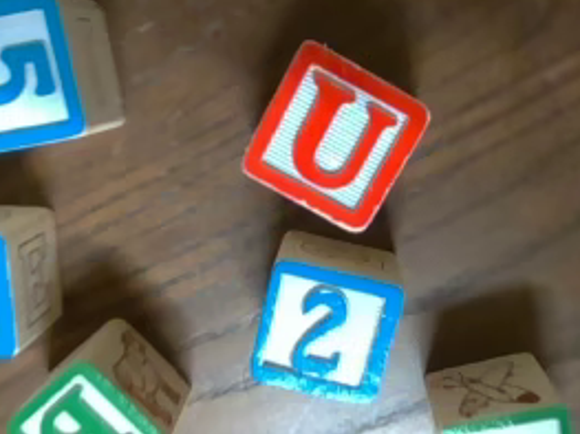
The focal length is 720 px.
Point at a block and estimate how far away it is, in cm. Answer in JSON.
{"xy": [342, 126], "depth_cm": 14.7}
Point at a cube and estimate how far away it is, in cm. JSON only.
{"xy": [16, 42], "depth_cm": 14.5}
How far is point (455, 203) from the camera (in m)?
0.181
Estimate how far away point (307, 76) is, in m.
0.144
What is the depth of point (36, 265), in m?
0.175
